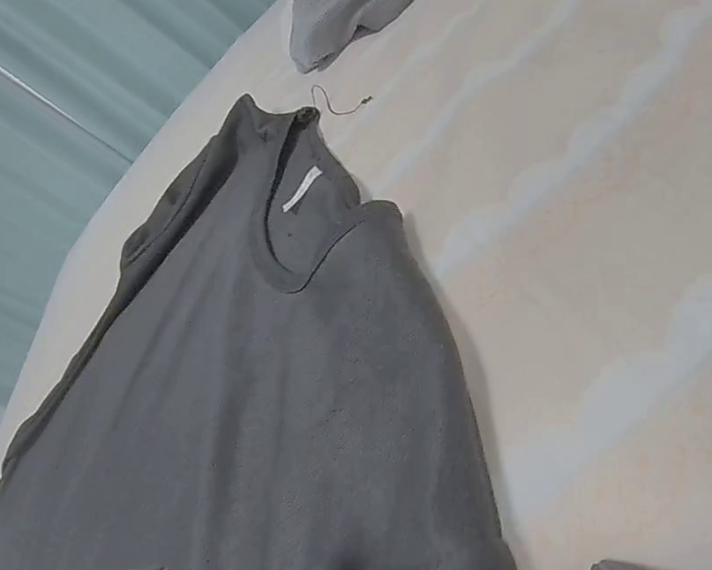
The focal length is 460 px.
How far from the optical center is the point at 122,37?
1342 millimetres

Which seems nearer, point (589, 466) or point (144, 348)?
point (589, 466)

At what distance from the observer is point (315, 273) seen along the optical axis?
0.200m

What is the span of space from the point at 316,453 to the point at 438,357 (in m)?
0.053

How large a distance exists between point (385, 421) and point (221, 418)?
95 mm

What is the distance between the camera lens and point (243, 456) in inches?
6.65

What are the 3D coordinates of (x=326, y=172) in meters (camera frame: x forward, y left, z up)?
(0.252, 0.016, 0.062)

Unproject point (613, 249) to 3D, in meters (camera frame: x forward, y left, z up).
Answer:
(0.118, -0.072, 0.011)

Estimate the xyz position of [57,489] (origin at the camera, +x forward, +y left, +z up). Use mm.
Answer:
(317, 252, -163)

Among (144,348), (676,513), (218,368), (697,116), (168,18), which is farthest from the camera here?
(168,18)

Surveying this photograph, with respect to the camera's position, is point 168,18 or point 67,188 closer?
point 168,18

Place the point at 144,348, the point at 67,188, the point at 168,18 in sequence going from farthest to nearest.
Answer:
the point at 67,188, the point at 168,18, the point at 144,348

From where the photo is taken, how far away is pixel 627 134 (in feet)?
0.446

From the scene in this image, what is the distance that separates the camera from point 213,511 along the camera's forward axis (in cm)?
16.2

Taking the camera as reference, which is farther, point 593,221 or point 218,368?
point 218,368

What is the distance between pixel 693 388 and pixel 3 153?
2.023 meters

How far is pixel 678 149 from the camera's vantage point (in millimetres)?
119

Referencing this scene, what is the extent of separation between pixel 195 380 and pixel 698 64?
0.858ft

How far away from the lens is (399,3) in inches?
13.53

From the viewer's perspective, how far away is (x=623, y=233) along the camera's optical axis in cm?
11.8

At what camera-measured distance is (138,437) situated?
0.251 metres

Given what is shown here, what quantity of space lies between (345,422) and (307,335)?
50mm

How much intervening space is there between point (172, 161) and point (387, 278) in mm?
620
